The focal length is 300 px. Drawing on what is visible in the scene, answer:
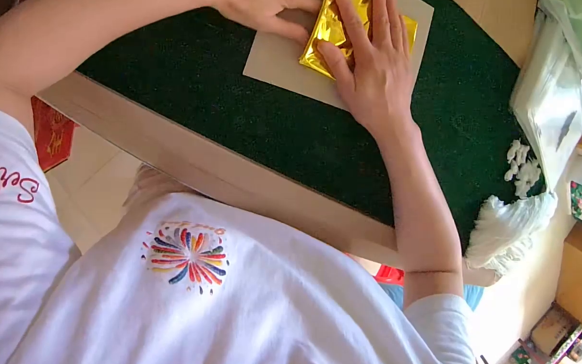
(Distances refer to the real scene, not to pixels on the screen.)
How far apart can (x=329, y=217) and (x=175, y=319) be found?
0.222 meters

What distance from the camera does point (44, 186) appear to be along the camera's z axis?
0.459ft

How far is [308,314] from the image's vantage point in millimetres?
222

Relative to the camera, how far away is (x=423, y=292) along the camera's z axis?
325mm

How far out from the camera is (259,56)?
0.884 ft

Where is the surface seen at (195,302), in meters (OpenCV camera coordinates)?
(-0.058, 0.078, 0.169)

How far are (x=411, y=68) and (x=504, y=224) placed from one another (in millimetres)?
299

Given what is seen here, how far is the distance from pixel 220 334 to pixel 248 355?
0.023 m

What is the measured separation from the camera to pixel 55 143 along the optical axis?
44.7 cm

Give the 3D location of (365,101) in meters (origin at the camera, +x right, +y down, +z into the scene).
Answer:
(0.074, -0.077, 0.275)

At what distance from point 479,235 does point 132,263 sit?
466 millimetres

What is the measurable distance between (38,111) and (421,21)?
2.051 feet

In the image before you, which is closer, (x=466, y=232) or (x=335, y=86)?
(x=335, y=86)

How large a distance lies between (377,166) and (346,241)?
0.097 m

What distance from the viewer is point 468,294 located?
0.808m

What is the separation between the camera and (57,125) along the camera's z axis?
0.435m

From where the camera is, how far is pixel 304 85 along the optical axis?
28.5cm

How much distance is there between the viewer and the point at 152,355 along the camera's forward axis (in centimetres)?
12.1

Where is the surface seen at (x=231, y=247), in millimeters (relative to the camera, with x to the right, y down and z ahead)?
(-48, 54, 233)
